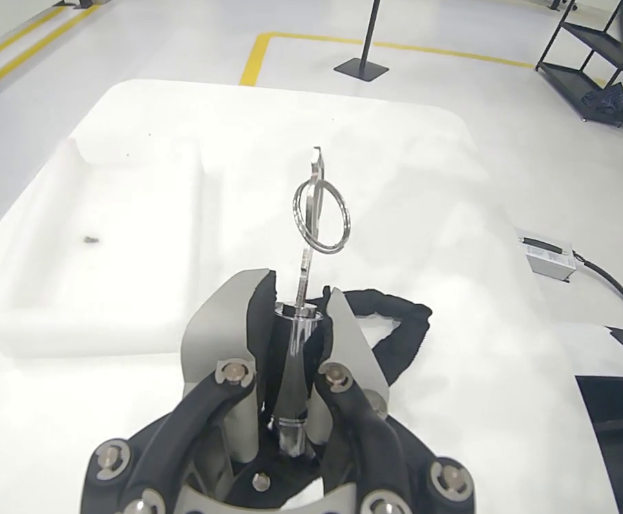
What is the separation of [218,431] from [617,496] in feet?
2.573

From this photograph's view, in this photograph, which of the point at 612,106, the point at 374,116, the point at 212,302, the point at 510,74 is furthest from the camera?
the point at 510,74

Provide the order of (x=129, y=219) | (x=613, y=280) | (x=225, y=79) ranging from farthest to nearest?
(x=225, y=79)
(x=613, y=280)
(x=129, y=219)

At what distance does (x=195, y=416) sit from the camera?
0.069 metres

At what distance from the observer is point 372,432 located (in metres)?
0.069

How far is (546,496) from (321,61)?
2626 mm

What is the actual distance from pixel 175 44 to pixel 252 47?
0.556m

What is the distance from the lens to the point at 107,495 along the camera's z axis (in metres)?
0.055

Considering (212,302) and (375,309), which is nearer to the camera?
(212,302)

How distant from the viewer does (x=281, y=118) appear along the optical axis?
1.761ft

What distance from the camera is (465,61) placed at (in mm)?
2688

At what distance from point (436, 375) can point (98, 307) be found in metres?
0.287

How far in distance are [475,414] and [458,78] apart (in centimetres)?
270.3

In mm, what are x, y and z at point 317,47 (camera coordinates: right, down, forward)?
(40, -1518, 2553)

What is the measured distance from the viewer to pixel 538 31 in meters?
3.431

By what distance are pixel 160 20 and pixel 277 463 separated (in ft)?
11.431

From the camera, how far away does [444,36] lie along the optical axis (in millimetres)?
3005

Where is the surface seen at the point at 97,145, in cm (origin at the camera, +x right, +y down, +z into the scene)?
(-29.4, -15.6, 43.3)

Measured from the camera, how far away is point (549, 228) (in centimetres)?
150.8

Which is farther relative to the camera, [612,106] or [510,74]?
[510,74]

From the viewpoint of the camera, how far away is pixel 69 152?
0.355 metres

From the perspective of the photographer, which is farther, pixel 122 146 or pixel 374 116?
pixel 374 116

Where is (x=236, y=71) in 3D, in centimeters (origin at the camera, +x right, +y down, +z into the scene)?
(-47.8, -117.7, 216.7)
